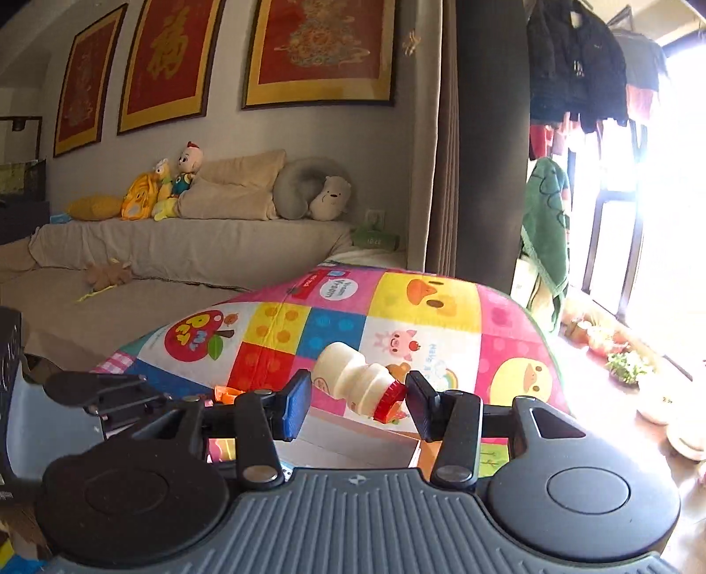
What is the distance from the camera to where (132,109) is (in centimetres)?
132.6

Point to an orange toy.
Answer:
[227, 392]

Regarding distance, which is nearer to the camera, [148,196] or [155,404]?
[155,404]

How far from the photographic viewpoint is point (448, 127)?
28.04 inches

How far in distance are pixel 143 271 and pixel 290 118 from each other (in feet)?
3.179

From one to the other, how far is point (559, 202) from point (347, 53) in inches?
43.71

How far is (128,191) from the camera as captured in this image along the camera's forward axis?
1435 mm

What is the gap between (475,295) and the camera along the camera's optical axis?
608 millimetres

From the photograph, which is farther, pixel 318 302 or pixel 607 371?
pixel 607 371

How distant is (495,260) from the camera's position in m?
0.990

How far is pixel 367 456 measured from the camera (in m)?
0.384

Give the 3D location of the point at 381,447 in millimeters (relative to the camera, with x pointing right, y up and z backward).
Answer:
(29, -181, -373)

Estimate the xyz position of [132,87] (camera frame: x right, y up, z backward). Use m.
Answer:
(-1.326, 1.249, -1.283)

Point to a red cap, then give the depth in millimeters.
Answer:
(390, 402), 126 millimeters

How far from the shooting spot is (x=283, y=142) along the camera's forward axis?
130.0cm

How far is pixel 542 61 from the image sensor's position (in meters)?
0.959

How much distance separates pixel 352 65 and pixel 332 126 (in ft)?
0.980

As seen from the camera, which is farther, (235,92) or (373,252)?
(235,92)

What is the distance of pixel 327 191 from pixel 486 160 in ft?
2.033
